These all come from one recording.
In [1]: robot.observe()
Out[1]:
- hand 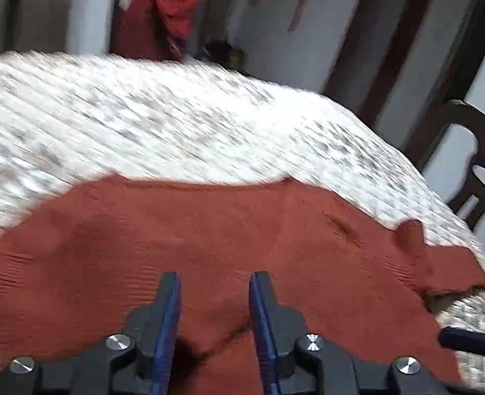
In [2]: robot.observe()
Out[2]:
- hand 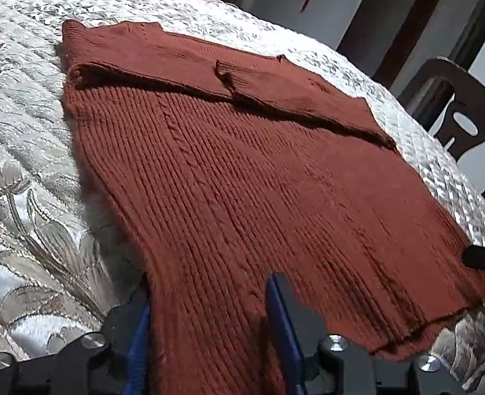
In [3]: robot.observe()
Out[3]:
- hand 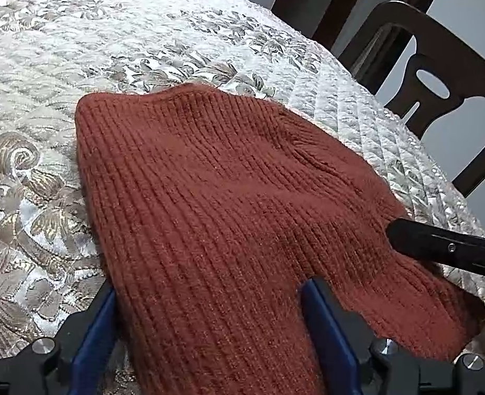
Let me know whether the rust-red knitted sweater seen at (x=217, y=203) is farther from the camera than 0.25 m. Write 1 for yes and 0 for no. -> 0
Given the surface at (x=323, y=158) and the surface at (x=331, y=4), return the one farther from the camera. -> The surface at (x=331, y=4) is more distant.
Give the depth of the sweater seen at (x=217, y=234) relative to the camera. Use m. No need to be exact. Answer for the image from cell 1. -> Somewhere near 0.27 m.
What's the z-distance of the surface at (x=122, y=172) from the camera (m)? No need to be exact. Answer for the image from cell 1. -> About 0.30 m.
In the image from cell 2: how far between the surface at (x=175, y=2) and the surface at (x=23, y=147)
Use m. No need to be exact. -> Close to 0.54 m.
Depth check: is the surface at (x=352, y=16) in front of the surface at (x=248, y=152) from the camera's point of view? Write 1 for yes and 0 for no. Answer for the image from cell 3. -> 0
